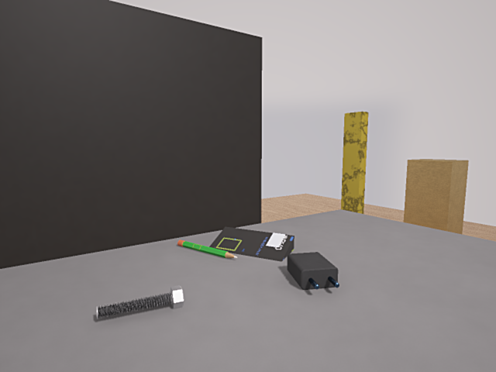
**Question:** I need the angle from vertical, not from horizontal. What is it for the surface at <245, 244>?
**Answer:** 68 degrees

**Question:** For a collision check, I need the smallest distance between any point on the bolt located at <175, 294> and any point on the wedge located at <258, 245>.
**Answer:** 12.5 cm

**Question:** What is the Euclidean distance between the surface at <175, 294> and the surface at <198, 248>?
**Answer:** 14.0 cm

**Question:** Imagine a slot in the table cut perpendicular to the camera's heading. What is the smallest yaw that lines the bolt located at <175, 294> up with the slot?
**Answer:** 24 degrees

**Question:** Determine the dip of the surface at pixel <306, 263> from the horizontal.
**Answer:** 0 degrees

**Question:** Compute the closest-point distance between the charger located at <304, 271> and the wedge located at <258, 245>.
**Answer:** 2.8 cm

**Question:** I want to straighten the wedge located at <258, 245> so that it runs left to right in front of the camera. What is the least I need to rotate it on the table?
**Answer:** 26 degrees

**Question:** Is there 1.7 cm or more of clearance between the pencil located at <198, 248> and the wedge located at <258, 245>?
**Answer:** no

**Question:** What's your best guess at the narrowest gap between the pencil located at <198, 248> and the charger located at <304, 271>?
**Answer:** 6.3 cm

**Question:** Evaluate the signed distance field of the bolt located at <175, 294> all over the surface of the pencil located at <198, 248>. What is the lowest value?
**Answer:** 10.4 cm

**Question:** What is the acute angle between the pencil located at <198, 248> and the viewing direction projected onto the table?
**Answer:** 55 degrees

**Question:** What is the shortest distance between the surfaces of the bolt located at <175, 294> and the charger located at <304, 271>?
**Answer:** 10.7 cm

